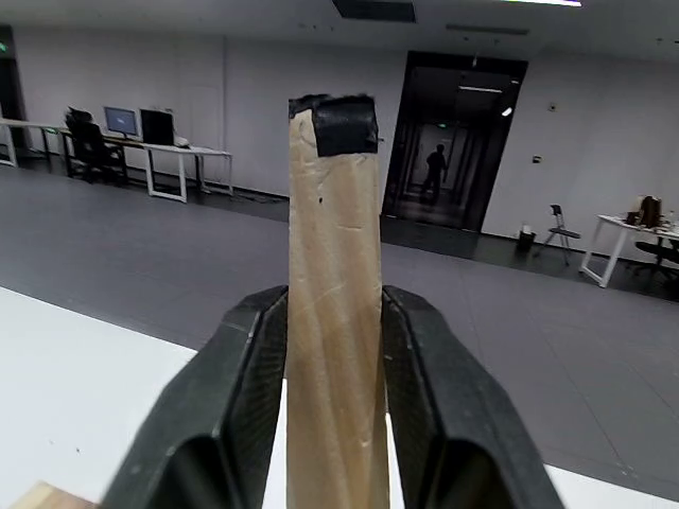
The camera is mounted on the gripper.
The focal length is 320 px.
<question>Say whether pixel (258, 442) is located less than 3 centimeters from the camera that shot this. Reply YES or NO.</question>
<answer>NO</answer>
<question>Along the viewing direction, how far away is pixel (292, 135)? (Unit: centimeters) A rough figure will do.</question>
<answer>9 centimeters</answer>
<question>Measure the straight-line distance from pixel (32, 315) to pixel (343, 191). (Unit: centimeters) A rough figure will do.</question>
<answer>67 centimeters</answer>
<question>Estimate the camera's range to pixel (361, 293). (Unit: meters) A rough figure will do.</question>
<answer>0.09 meters</answer>
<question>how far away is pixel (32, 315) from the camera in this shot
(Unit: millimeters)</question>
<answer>520 millimeters</answer>
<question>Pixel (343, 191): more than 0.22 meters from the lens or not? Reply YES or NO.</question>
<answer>NO</answer>
